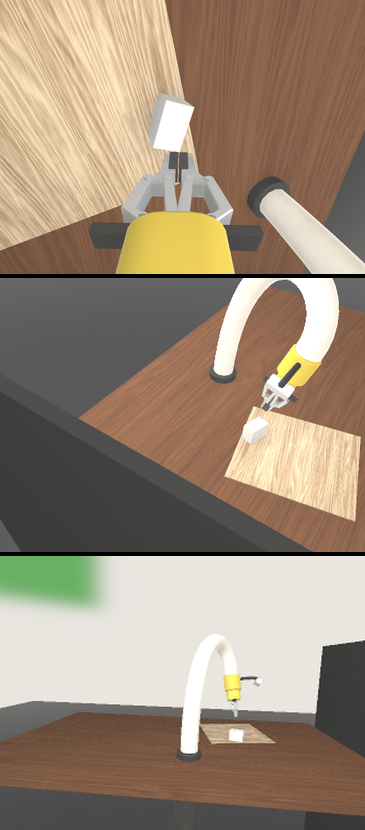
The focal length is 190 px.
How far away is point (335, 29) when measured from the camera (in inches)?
11.41

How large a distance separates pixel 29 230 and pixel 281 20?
1.512 ft

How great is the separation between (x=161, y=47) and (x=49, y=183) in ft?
0.746

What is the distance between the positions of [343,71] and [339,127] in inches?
4.74

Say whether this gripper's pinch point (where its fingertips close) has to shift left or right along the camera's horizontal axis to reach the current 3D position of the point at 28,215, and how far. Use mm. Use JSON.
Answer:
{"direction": "left", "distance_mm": 208}

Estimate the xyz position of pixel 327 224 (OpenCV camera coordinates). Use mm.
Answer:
(1682, 1004, 2170)

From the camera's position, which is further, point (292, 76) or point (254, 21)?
point (292, 76)

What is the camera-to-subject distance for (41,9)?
7.08 inches

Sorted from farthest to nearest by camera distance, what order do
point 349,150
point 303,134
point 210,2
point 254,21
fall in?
point 349,150, point 303,134, point 254,21, point 210,2

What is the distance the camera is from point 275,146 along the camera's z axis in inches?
13.87

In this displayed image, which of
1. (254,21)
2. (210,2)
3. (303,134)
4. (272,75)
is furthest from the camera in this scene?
(303,134)

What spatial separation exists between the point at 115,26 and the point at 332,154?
1.582ft

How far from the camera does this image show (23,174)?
23.4 centimetres

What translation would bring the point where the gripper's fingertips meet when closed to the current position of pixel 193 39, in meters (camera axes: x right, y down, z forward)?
(0.017, -0.142, 0.064)

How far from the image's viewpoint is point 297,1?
0.838 feet

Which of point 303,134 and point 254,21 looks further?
point 303,134

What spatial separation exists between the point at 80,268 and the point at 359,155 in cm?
238.6

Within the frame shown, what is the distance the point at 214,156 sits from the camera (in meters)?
0.318

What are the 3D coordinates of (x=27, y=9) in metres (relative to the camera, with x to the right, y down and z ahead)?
(-0.146, -0.120, 0.177)

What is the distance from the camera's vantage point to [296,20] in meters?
0.265

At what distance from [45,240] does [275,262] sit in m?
0.574

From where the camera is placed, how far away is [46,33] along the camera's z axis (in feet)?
0.617

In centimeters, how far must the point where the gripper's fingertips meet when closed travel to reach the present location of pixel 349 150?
46.2

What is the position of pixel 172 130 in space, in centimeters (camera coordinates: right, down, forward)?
(-1.2, -0.8, 22.1)

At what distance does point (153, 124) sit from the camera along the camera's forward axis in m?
0.238

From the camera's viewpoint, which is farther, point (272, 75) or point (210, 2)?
point (272, 75)
